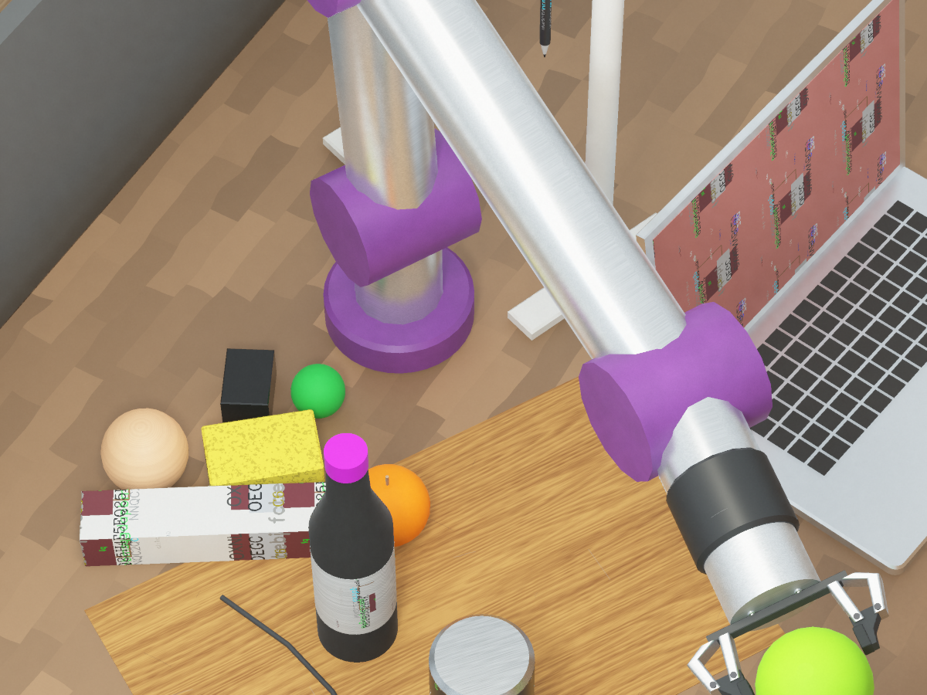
Tell me if the laptop at pixel 825,284 is beyond 3 feet from the camera.
a: Yes b: No
Answer:
a: Yes
Please report the distance between the lens and the ball at pixel 144,450.
a: 4 feet b: 12 feet c: 2 feet d: 7 feet
Answer:
d: 7 feet
distance from camera to the box at pixel 197,523?
a: 12 feet b: 4 feet c: 7 feet
Answer:
c: 7 feet
How far is it from the box at pixel 197,523 over to the laptop at pixel 825,284?
a: 6 feet b: 3 feet c: 2 feet d: 1 foot
Answer:
c: 2 feet
which is deeper the spot at pixel 276,100 or the bottle at pixel 352,557
a: the bottle at pixel 352,557 b: the spot at pixel 276,100
Answer:
b: the spot at pixel 276,100
